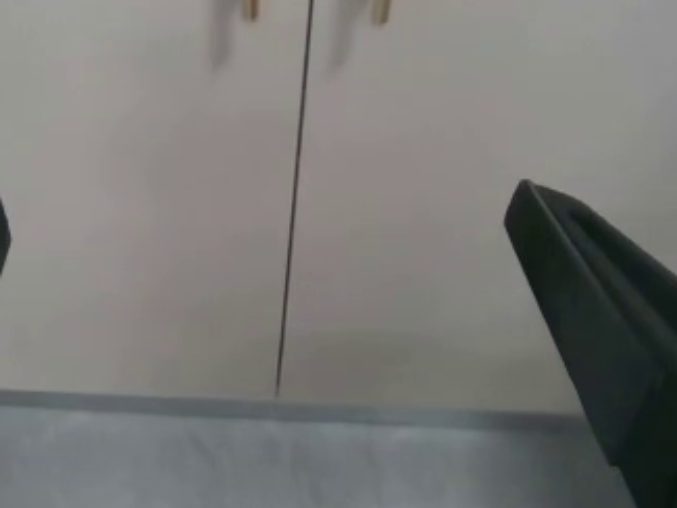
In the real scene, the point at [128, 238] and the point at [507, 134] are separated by 29 centimeters, point to point.
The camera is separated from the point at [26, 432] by 70 centimeters.
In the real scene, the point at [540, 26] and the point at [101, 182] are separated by 31 centimeters, point to point.
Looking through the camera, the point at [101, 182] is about 47 centimeters away.
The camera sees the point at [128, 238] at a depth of 51 centimeters.
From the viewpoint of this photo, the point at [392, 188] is 50 centimeters away.
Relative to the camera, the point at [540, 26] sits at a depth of 42 centimeters.
